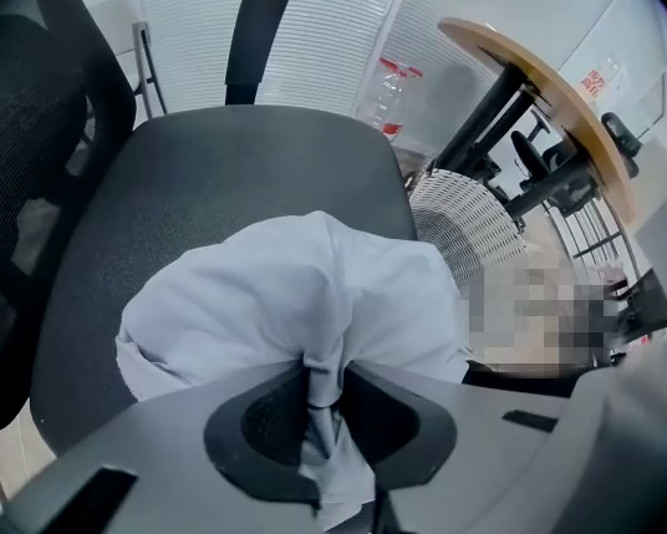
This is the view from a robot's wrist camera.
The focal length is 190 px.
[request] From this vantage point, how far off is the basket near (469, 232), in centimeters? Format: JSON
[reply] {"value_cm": 50.9}
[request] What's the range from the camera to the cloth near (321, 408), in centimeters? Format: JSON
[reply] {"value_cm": 9.6}
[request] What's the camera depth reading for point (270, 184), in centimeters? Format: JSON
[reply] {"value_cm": 18.8}
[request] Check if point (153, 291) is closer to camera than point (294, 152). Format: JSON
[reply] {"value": true}
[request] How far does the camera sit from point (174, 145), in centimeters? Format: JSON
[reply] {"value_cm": 17.8}
